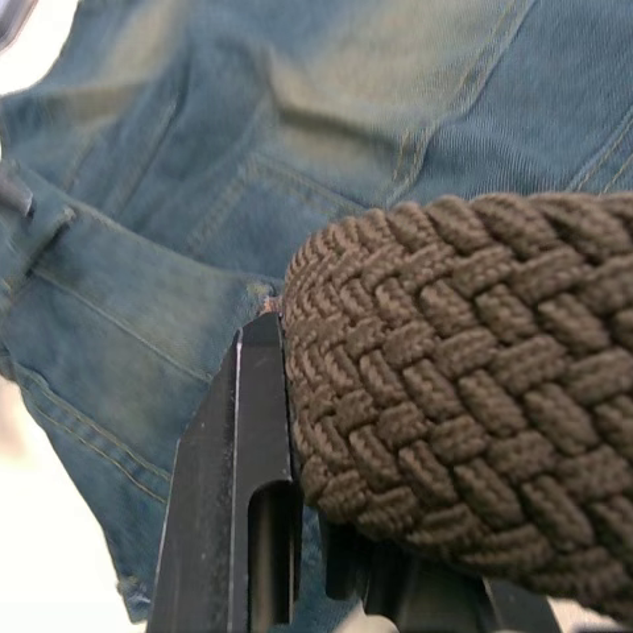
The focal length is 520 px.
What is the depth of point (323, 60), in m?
0.272
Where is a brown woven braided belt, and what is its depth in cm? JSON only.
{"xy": [497, 363], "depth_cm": 5.4}
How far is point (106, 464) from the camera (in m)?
0.210
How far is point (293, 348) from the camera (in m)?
0.070
